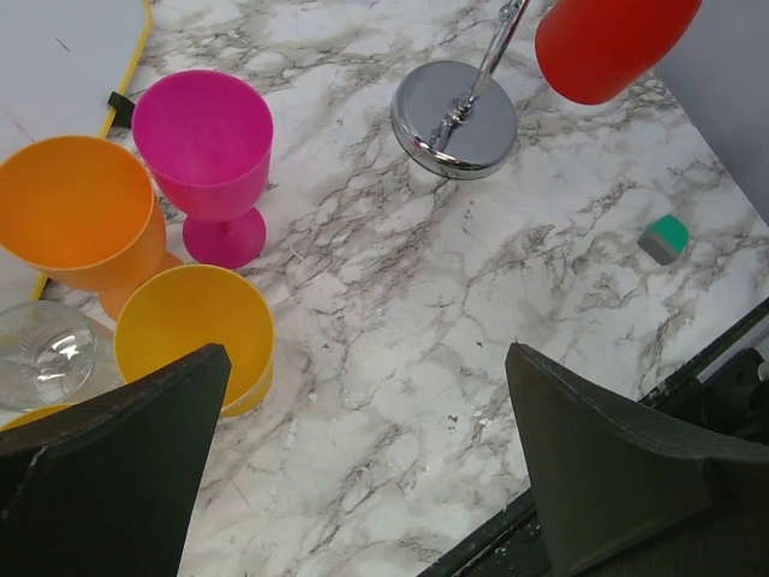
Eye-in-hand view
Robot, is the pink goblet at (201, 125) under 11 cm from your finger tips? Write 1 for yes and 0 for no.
0
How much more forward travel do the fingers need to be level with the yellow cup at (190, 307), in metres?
0.100 m
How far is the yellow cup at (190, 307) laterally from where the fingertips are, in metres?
0.116 m to the left
